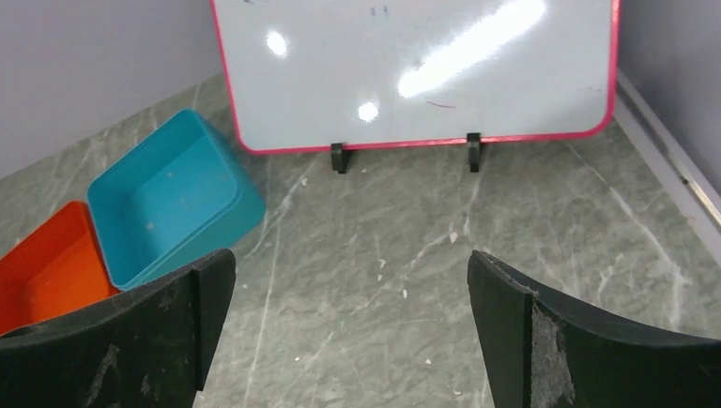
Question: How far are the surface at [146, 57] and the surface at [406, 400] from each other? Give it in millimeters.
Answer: approximately 575 millimeters

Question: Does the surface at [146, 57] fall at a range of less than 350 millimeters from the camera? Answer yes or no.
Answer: no

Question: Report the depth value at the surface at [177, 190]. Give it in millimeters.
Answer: approximately 562 millimeters

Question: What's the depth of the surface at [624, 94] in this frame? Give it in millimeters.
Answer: approximately 425 millimeters

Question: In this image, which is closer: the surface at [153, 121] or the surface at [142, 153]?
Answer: the surface at [142, 153]

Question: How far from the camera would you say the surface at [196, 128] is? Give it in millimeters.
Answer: approximately 575 millimeters

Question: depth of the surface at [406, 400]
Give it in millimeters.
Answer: approximately 366 millimeters

